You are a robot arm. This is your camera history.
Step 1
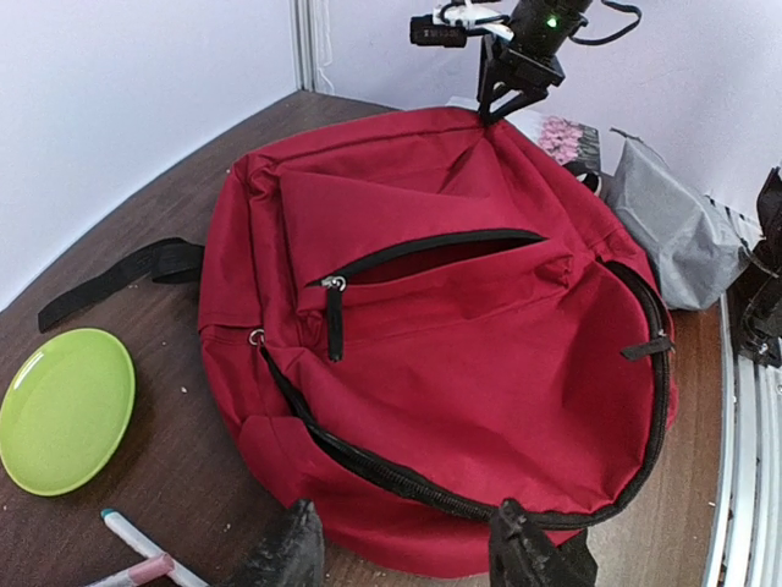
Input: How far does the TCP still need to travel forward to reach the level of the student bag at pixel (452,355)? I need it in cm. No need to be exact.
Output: 19 centimetres
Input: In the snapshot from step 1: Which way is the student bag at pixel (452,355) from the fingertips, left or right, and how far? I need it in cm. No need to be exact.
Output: 3 centimetres right
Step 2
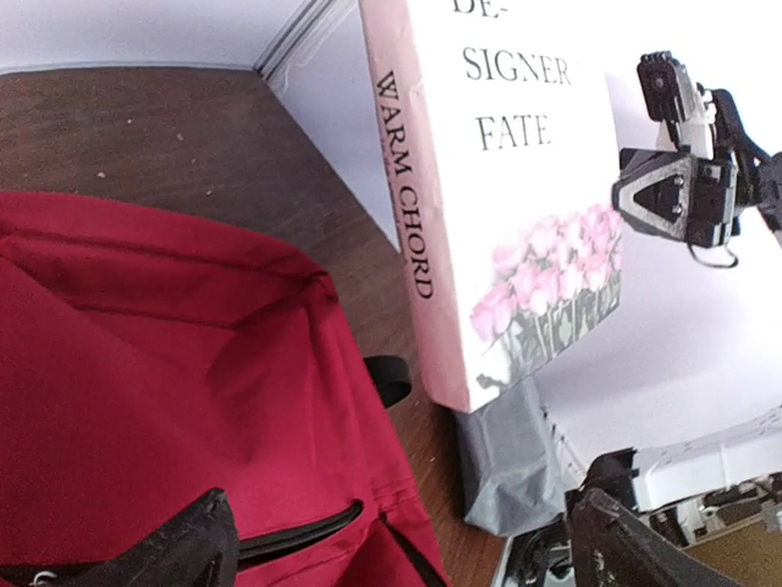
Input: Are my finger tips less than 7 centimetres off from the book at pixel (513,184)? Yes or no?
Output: no
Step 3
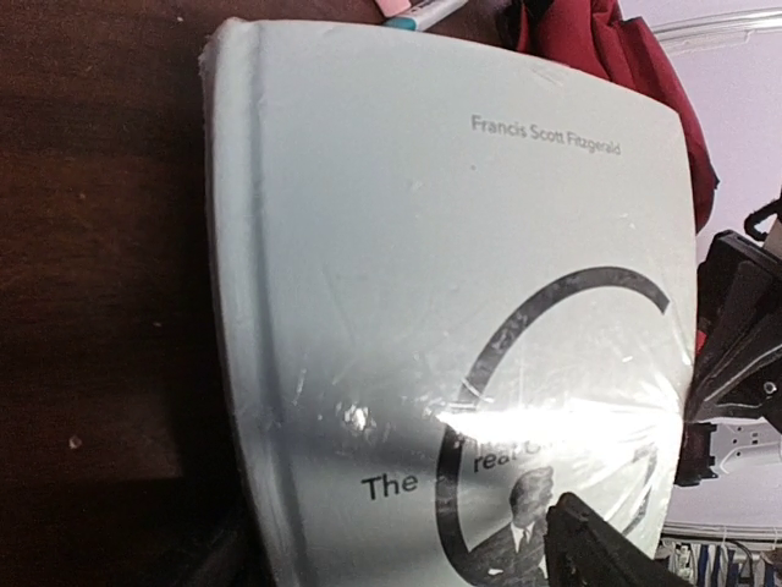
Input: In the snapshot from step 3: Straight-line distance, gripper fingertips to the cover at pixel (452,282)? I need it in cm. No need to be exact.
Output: 6 centimetres
